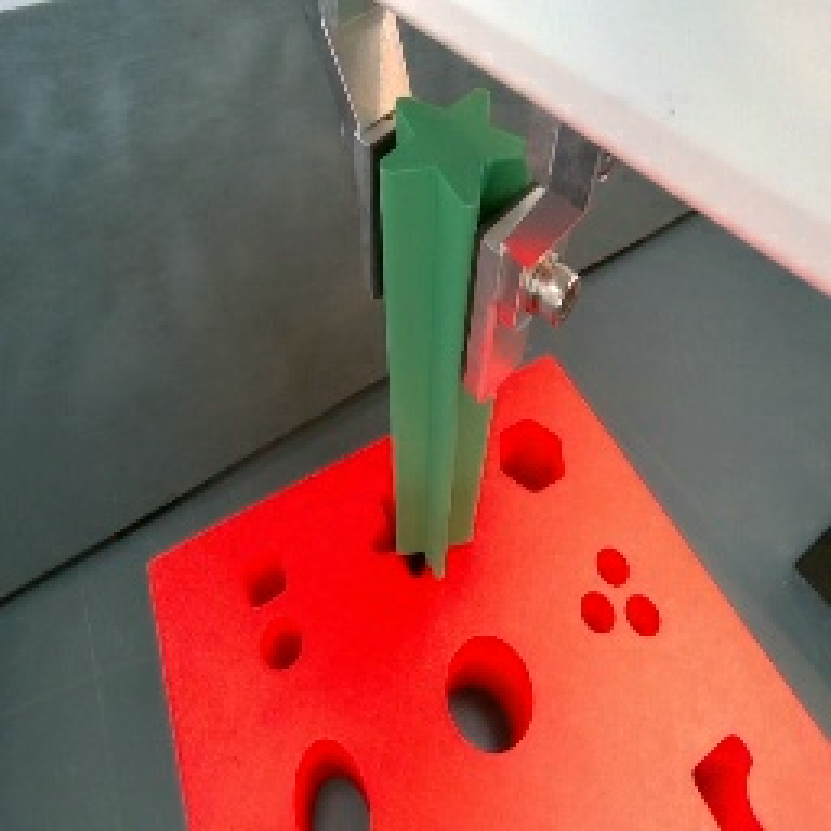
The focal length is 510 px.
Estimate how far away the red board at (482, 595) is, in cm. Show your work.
Actual span ≈ 25.5 cm
Endpoints: (154, 595), (722, 595)
Apparent span = 722 − 154 = 568 px
Depth = focal length × actual span / apparent span = 510 × 25.5 / 568 = 22.9 cm
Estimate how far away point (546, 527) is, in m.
0.244
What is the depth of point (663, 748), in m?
0.197
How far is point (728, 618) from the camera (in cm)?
22.3
